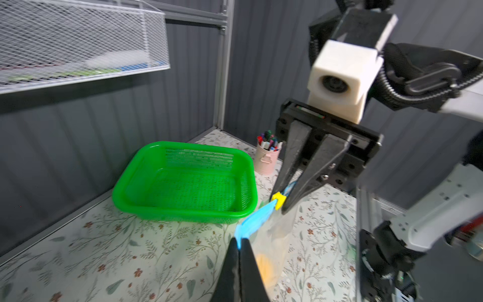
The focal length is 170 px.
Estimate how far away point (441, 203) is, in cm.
32.6
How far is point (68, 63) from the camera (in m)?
0.281
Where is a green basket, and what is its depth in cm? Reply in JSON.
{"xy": [182, 181], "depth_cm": 59.0}
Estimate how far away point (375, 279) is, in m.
0.441
